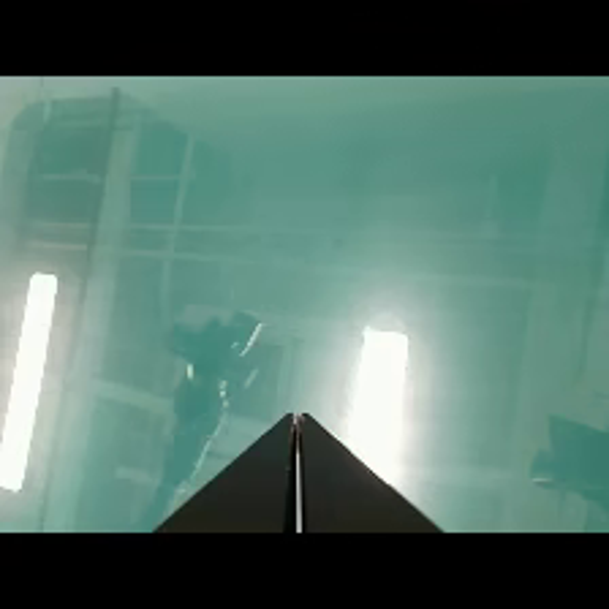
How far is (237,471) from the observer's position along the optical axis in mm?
129

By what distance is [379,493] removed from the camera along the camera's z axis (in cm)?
12.0

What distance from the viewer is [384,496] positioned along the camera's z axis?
0.392 feet

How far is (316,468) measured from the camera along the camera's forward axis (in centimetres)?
13.7

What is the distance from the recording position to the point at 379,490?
0.122 metres

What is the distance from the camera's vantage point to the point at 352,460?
0.447 feet

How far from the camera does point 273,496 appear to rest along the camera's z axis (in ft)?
0.382

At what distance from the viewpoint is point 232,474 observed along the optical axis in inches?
5.02
